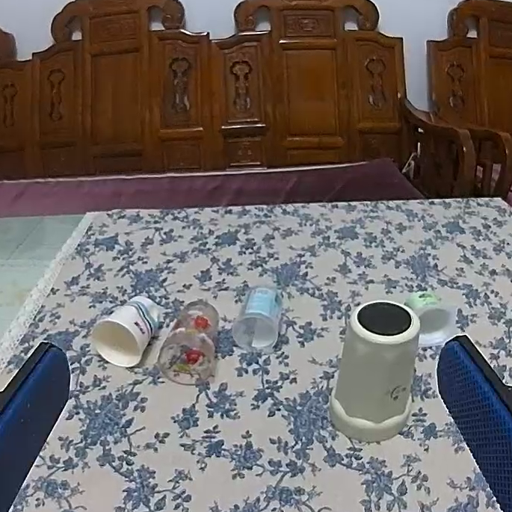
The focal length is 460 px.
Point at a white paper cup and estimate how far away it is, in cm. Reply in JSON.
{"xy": [120, 338], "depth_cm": 55.2}
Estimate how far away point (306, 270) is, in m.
0.765
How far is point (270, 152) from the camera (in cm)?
164.9
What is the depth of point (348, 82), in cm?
160.8
